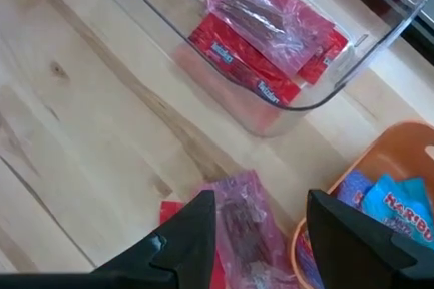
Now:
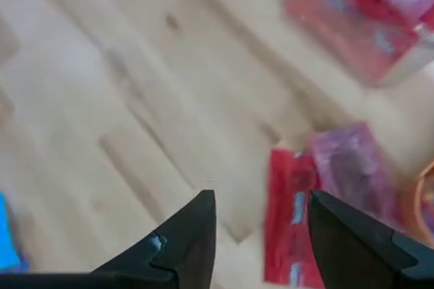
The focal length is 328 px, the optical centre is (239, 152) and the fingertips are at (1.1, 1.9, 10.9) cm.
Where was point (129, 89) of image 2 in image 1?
[5, 141]
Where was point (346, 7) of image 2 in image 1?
[231, 62]
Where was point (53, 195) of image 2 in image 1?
out of view
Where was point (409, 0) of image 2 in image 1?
[288, 56]
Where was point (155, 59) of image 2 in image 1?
[37, 109]
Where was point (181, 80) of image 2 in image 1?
[67, 131]
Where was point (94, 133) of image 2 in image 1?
out of view
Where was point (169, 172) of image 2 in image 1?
[50, 230]
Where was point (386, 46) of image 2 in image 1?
[269, 98]
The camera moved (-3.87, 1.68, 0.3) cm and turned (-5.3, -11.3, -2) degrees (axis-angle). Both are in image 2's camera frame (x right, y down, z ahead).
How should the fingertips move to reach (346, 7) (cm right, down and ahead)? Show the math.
In image 1: (231, 62)
Lens distortion: small
Without the rotation = (231, 62) rotated by (5.3, 11.3, 2) degrees = (301, 28)
Disparity in x = 301 - 346 = -45 px
Pixels from centre = 301 - 239 = 62 px
Depth = (focal length * move right - pixels from centre * move ahead) / disparity = (328 * (-3.87) - 62 * 0.3) / (-45) = (-1269.36 - 18.6) / (-45) = -1287.96 / (-45) = 28.6 cm
Right of the camera = (x - centre x) * depth / focal length = (346 - 239) * 28.6 / 328 = 9.3 cm
Down from the camera = (y - centre y) * depth / focal length = (7 - 152) * 28.6 / 328 = -12.6 cm
From the fingertips = (right, down, depth) - fingertips = (9.3, -12.6, 28.6) - (1.1, 1.9, 10.9) = (8.2, -14.5, 17.7) cm
Would the fingertips close on that exact spot? no
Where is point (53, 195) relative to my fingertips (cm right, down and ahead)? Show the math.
In image 1: out of view, so can't triangulate
Depth ~ 30.0 cm
Right of the camera = (x - centre x) * depth / focal length = (53 - 239) * 30.0 / 328 = -17.0 cm
Down from the camera = (y - centre y) * depth / focal length = (195 - 152) * 30.0 / 328 = 3.9 cm
From the fingertips = (right, down, depth) - fingertips = (-17.0, 3.9, 30.0) - (1.1, 1.9, 10.9) = (-18.1, 2.0, 19.1) cm
Would the fingertips close on that exact spot? no
